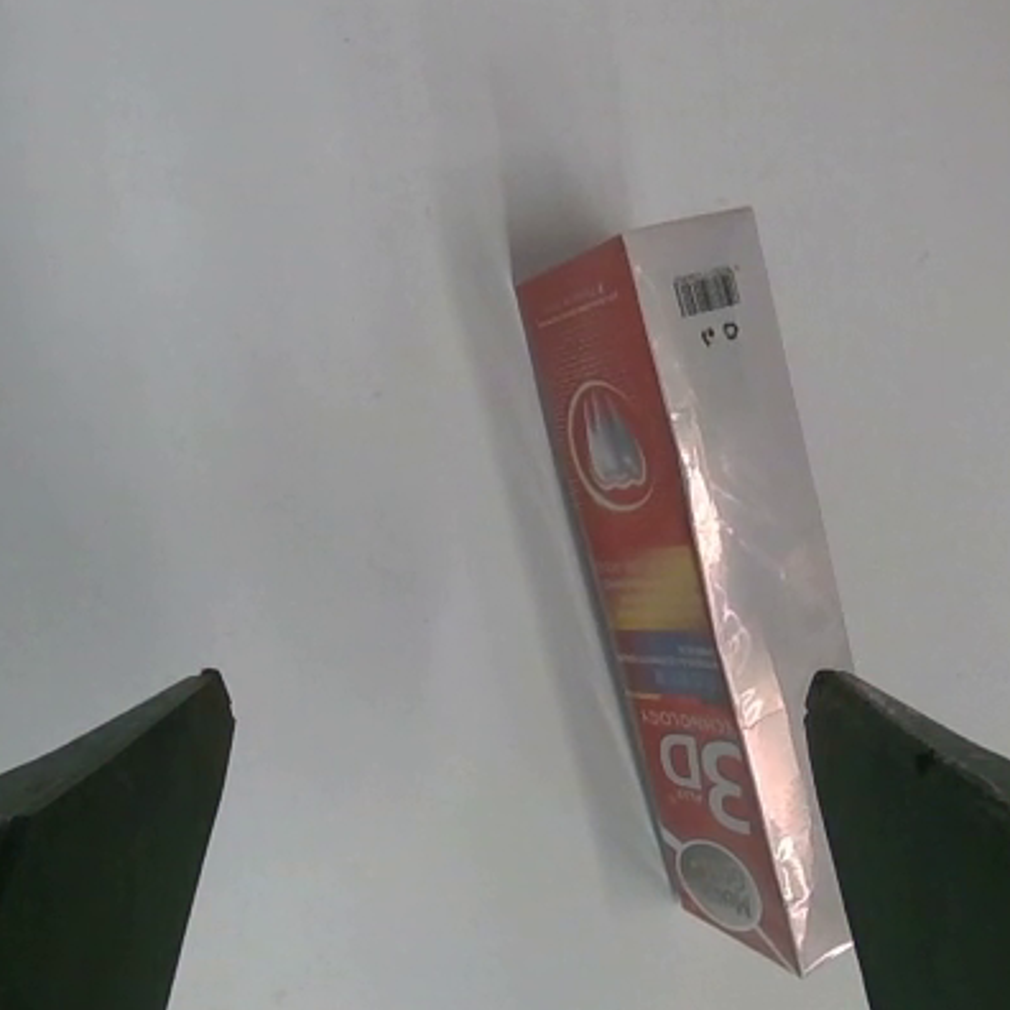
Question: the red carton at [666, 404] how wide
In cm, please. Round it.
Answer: 6 cm

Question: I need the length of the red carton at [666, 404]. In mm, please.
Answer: 192 mm

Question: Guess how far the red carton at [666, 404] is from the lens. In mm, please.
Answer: 234 mm

